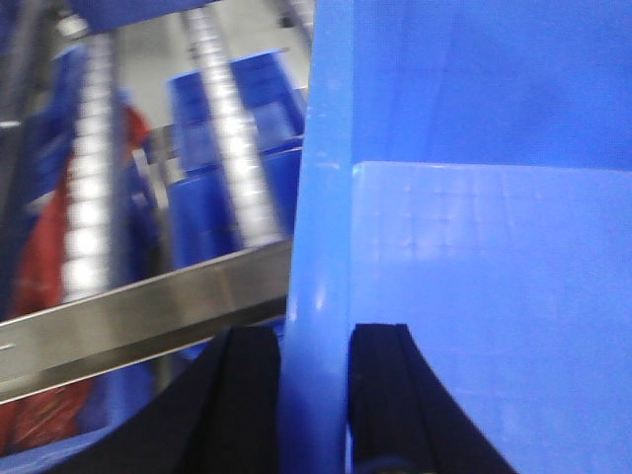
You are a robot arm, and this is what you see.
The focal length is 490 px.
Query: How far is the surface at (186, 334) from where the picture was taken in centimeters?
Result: 39.2
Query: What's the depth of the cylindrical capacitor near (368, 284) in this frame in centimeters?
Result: Not in frame.
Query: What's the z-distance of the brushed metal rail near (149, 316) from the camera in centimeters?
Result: 37.4
